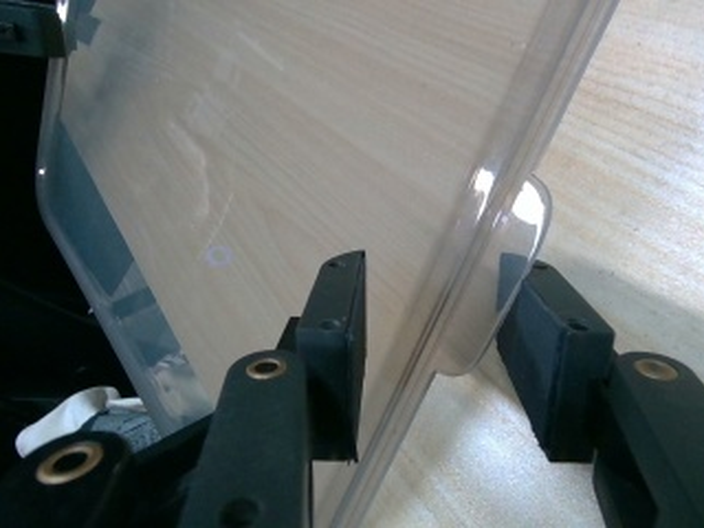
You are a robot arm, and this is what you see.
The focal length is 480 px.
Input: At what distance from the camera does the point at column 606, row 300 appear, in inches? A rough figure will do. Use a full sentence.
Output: Looking through the camera, the point at column 606, row 300 is about 4 in away.
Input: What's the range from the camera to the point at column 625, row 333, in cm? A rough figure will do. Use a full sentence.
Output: The distance from the camera to the point at column 625, row 333 is 9 cm.
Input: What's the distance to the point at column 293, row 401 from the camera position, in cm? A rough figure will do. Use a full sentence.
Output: In this image, the depth of the point at column 293, row 401 is roughly 6 cm.
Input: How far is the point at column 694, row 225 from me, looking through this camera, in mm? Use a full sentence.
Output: The distance between the lens and the point at column 694, row 225 is 90 mm.
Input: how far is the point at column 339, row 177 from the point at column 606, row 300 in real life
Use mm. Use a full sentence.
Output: The estimated distance from the point at column 339, row 177 to the point at column 606, row 300 is 92 mm.
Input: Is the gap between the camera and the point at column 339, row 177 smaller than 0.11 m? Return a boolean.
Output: False
